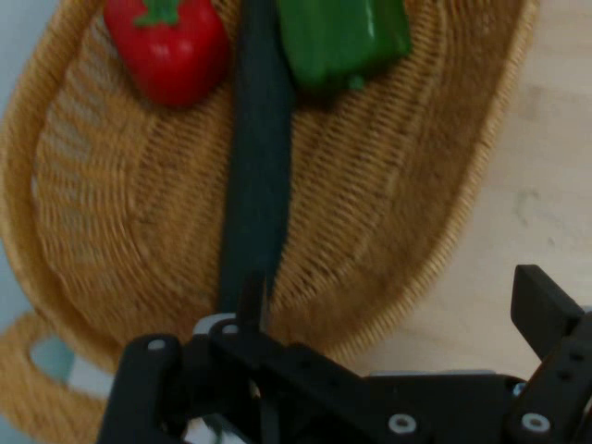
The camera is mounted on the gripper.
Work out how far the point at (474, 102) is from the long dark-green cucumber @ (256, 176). 12.1 centimetres
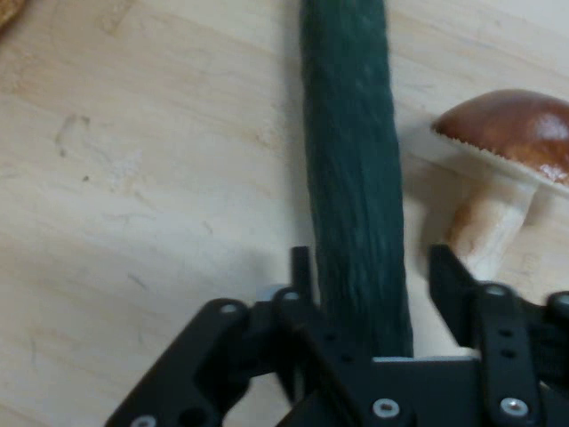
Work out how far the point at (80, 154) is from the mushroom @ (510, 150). 17.9 centimetres
